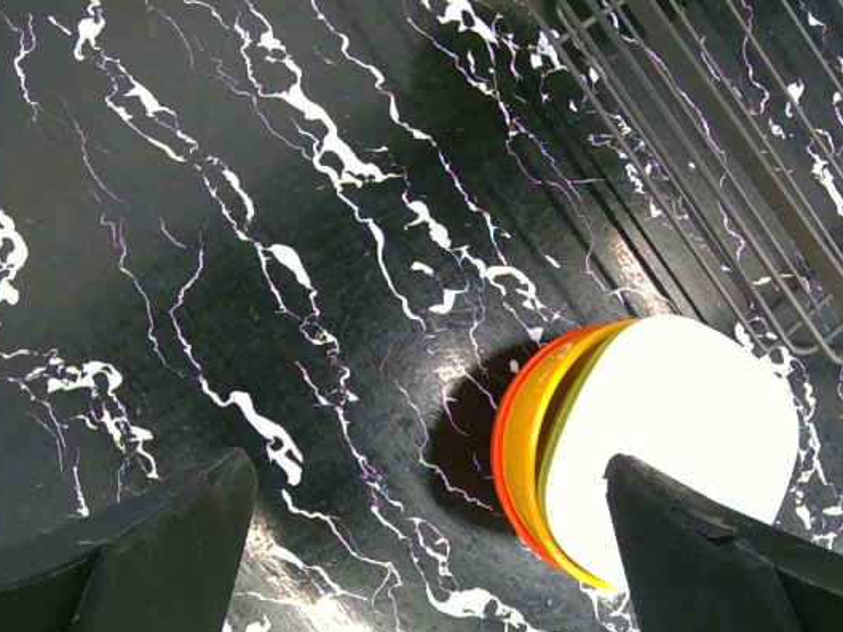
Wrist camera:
Which way must you shift to be aligned with the yellow bowl at (543,390): left or right?
right
distance camera the yellow bowl at (543,390)
about 23.4 centimeters
